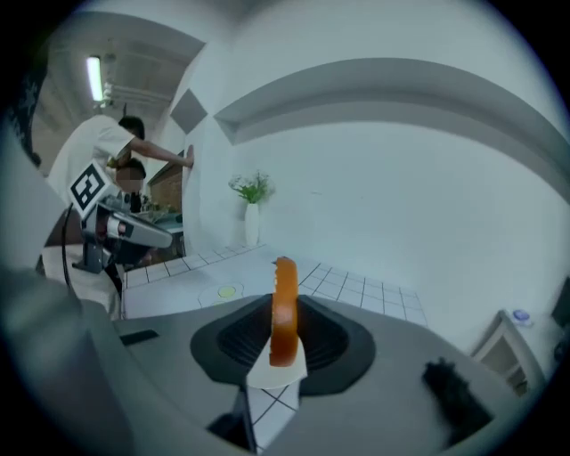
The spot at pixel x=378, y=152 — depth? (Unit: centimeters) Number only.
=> 36.5
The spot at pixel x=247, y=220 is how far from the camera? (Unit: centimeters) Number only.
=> 63.1
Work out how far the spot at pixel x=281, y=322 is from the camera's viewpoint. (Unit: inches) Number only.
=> 3.8
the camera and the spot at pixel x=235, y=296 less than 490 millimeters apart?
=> Yes
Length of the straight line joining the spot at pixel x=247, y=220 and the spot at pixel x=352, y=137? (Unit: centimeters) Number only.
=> 56.2
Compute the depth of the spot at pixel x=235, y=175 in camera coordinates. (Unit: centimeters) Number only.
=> 76.0
